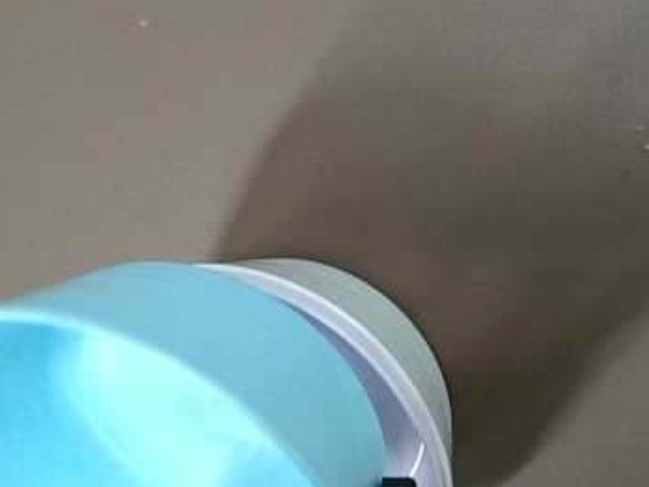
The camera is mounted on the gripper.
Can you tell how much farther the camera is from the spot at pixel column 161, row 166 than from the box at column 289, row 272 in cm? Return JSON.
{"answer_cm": null}
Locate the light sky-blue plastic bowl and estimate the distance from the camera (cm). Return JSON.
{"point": [96, 456], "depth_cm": 19.8}
